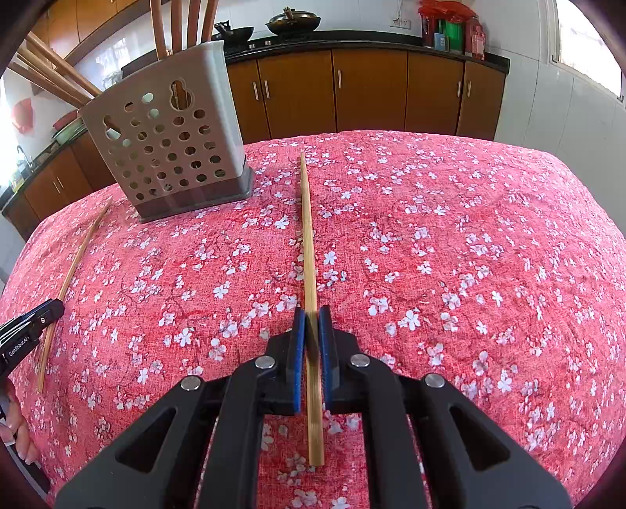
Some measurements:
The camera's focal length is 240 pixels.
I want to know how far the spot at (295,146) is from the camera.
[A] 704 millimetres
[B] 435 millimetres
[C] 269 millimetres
C
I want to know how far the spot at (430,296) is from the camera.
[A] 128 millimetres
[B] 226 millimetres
A
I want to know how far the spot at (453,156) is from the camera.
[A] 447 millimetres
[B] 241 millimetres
B
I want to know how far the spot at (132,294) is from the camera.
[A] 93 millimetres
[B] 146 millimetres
B
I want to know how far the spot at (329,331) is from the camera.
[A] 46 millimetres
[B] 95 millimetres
B
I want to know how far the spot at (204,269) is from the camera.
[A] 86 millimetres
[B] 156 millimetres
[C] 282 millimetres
B
